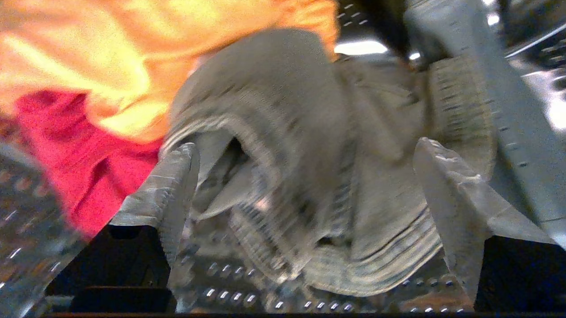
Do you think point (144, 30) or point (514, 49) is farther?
point (514, 49)

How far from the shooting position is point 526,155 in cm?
20.6

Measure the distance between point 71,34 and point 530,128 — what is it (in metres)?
0.332

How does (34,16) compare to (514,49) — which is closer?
(34,16)

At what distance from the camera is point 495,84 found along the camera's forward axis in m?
0.239

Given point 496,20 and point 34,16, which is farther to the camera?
point 496,20

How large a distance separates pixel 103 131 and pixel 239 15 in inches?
5.05

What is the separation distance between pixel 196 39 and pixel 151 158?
90 millimetres

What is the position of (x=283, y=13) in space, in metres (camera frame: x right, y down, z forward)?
(0.000, -0.119, 0.236)

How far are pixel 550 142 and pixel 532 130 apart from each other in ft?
0.045

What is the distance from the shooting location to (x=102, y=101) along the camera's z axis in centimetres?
19.5

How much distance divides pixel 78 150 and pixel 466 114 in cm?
27.4

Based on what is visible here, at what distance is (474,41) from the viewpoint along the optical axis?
252mm

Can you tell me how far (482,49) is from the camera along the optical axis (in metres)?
0.252

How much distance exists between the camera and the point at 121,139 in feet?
0.676

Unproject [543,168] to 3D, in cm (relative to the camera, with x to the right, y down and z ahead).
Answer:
(18.1, 0.7, 20.0)

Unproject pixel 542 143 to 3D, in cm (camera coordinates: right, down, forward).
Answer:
(19.1, -1.1, 21.2)

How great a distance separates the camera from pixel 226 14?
8.19 inches

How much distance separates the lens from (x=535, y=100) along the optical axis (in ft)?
0.784

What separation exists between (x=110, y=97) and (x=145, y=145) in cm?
3.9

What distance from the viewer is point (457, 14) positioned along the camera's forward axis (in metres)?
0.262
